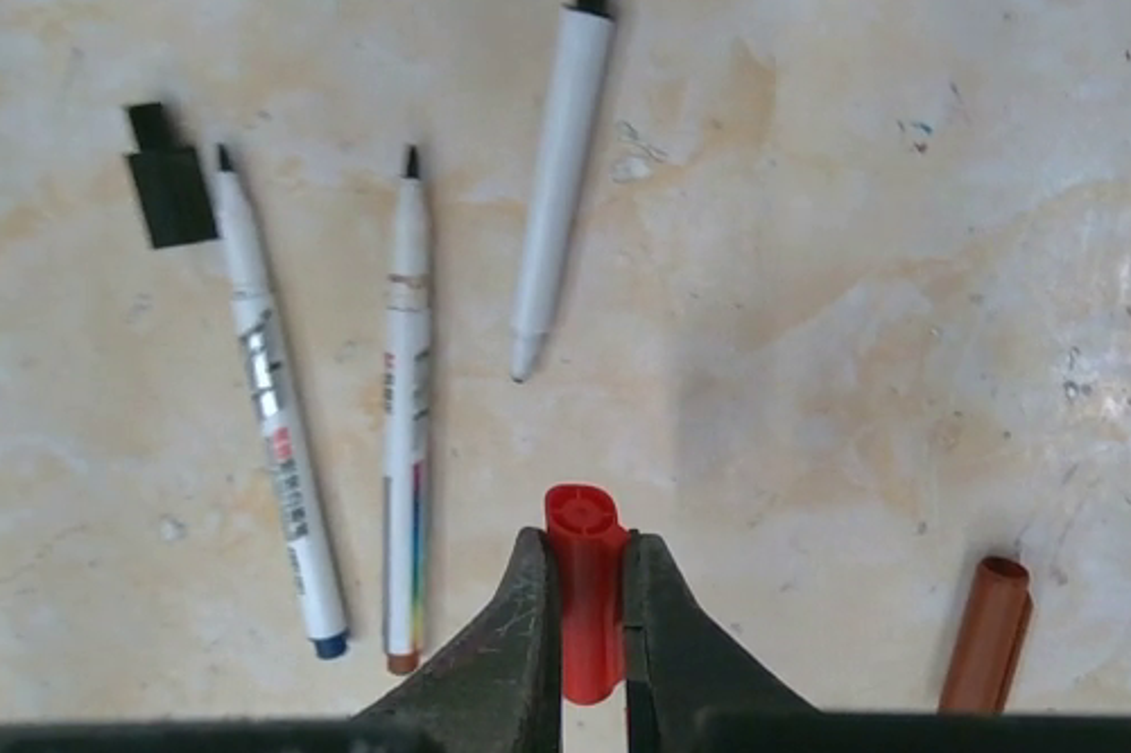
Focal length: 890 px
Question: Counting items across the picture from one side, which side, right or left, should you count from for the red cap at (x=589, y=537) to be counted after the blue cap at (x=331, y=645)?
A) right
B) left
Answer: B

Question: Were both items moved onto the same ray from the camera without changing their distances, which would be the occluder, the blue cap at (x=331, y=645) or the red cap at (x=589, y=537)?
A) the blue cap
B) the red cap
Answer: B

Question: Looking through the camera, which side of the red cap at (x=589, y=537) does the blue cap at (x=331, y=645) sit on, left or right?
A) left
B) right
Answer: A

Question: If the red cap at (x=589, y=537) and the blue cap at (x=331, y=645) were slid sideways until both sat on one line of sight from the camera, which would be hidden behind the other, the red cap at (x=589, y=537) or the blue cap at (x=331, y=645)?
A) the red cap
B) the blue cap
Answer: B

